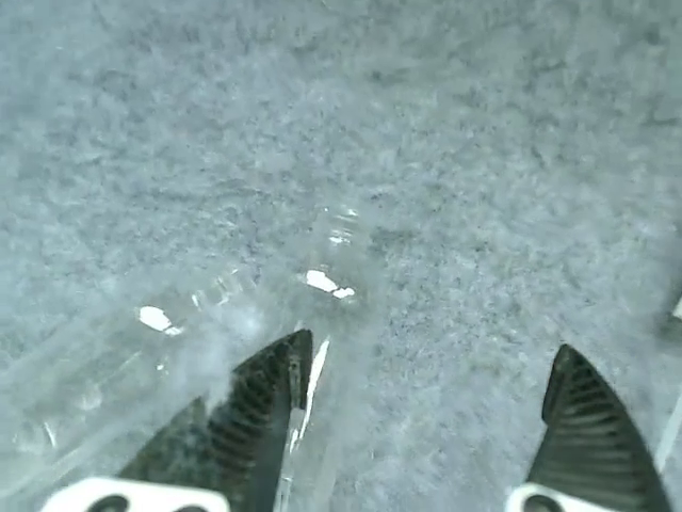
Looking through the camera, the bare bottle located at [223, 298] is about 18.2 cm away.
Seen from the camera, point [601, 147] lies at a depth of 16.4 cm.
The camera depth at point [191, 494] is 7.3 cm.
